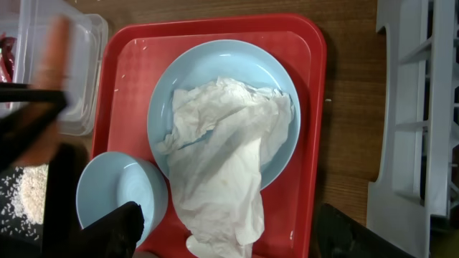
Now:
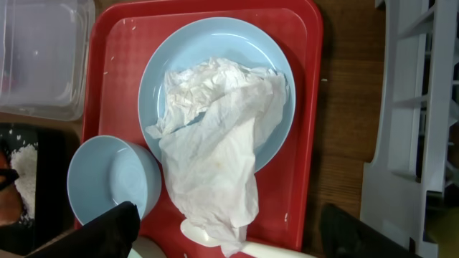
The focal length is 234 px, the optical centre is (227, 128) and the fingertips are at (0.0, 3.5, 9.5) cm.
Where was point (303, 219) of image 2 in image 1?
[308, 238]
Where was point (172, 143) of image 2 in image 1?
[179, 160]
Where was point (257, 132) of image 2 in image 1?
[263, 151]
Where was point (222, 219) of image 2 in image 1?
[228, 236]
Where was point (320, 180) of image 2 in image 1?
[325, 198]
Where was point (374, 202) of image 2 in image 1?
[380, 222]
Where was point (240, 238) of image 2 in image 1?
[245, 255]
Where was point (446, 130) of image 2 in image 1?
[448, 151]
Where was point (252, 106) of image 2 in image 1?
[258, 125]
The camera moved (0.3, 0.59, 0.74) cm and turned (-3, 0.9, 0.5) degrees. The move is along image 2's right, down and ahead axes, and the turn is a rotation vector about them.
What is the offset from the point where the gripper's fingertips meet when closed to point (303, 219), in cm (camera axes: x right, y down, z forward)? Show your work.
In image 1: (308, 238)
Lens distortion: small
With the camera's turn undone = (308, 238) rotated by (3, -0.9, -0.5) degrees = (303, 222)
Disparity in y = 222 - 219 = 3 px, too small to triangulate
Estimated depth ≈ 23.1 cm
Right of the camera ≈ 7.6 cm
Down from the camera ≈ 9.1 cm
From the fingertips = (right, down, depth) - fingertips = (7.6, 9.1, 23.1) - (0.0, 3.5, 9.5) = (7.6, 5.6, 13.6) cm
Between the fingers? no
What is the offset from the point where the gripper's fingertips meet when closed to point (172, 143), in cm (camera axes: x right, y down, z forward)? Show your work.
In image 1: (179, 160)
Lens distortion: small
With the camera's turn undone = (179, 160) rotated by (3, -0.9, -0.5) degrees = (176, 148)
Disparity in y = 148 - 143 = 5 px, too small to triangulate
Estimated depth ≈ 27.4 cm
Right of the camera = (x - centre x) × depth / focal length = (172 - 227) × 27.4 / 234 = -6.4 cm
Down from the camera = (y - centre y) × depth / focal length = (143 - 128) × 27.4 / 234 = 1.8 cm
From the fingertips = (right, down, depth) - fingertips = (-6.4, 1.8, 27.4) - (0.0, 3.5, 9.5) = (-6.4, -1.7, 17.9) cm
Between the fingers? no
